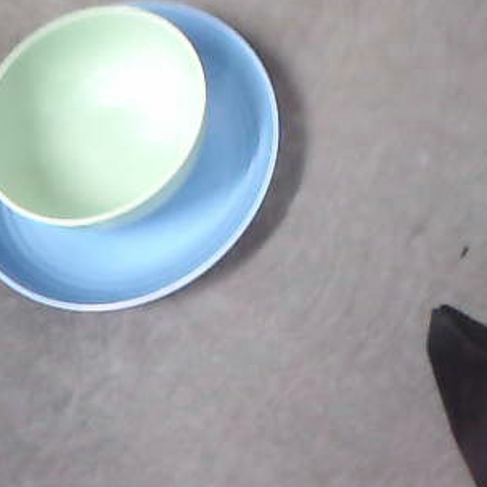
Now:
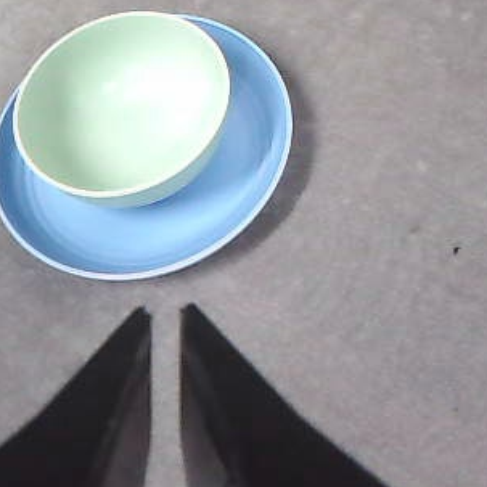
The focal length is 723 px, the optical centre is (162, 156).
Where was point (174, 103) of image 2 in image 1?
[149, 104]
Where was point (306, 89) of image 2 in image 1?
[293, 76]
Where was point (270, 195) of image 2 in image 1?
[261, 202]
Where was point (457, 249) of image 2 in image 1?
[466, 251]
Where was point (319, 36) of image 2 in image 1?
[303, 12]
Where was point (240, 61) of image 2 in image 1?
[219, 53]
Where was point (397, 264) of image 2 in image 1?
[401, 271]
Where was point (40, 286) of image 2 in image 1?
[24, 316]
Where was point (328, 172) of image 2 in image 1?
[321, 170]
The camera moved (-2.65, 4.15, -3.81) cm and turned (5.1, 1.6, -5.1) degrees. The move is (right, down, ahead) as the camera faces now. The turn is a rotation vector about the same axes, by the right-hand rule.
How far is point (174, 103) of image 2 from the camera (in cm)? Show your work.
Match in image 1: (149, 104)
Lens distortion: small
Without the rotation = (149, 104) rotated by (-5.1, -1.6, 5.1) degrees = (131, 167)
Parallax in y = 167 - 103 = 64 px
Pixels from centre = 167 - 156 = 11 px
Depth = (focal length × move down - pixels from centre × move ahead) / parallax = (723 × 4.15 - 11 × (-3.81)) / 64 = (3000.45 - (-41.91)) / 64 = 3042.36 / 64 = 47.5 cm
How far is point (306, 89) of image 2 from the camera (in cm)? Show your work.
Match in image 1: (293, 76)
Lens distortion: small
Without the rotation = (293, 76) rotated by (-5.1, -1.6, 5.1) degrees = (275, 152)
Parallax in y = 152 - 89 = 63 px
Pixels from centre = 152 - 156 = -4 px
Depth = (focal length × move down - pixels from centre × move ahead) / parallax = (723 × 4.15 - (-4) × (-3.81)) / 63 = (3000.45 - 15.24) / 63 = 2985.21 / 63 = 47.4 cm
